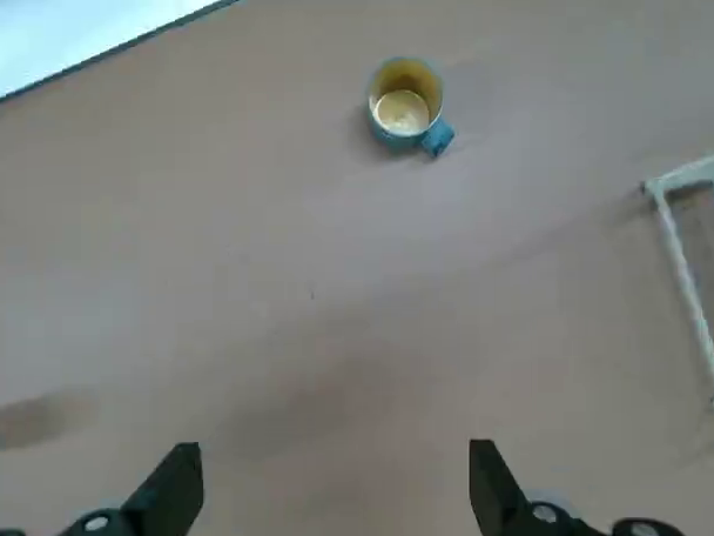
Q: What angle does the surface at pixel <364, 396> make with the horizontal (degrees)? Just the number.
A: 0
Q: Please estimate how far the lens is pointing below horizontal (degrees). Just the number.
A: 86
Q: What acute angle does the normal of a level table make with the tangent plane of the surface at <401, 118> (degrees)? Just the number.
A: 89
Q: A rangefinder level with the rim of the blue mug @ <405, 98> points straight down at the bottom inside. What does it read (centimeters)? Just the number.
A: 8.3
